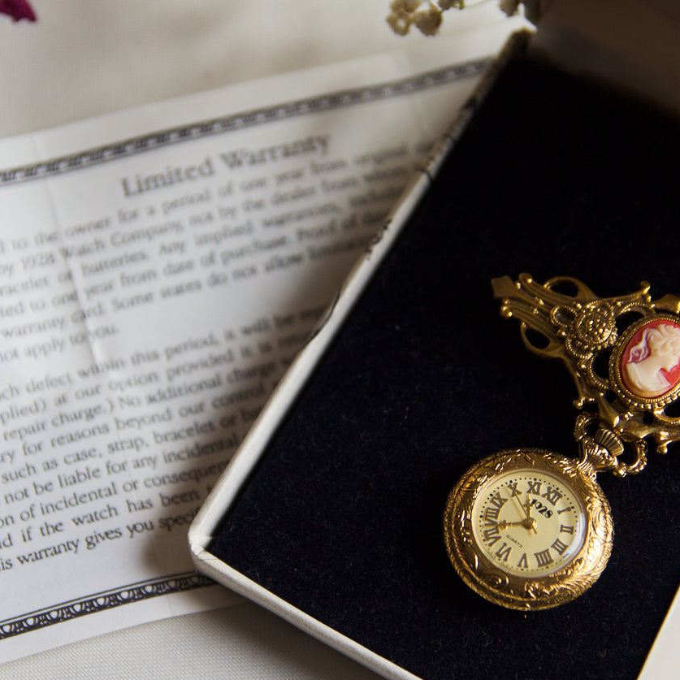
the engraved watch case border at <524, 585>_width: 2.4 cm
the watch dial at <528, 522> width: 1.7 cm
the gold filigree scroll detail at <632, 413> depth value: 14.1 cm
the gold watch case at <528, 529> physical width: 2.5 cm
